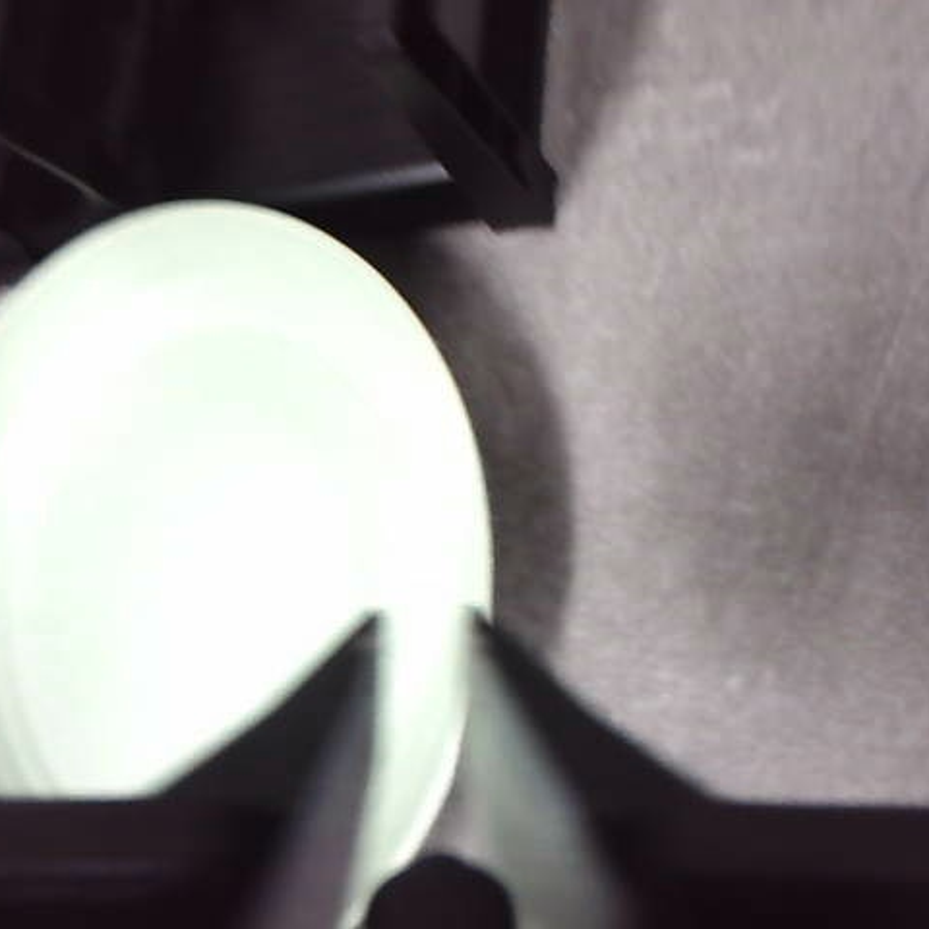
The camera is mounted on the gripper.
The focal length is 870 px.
1. From fingertips to the green plate @ [180, 504], what's the distance in metres?
0.137
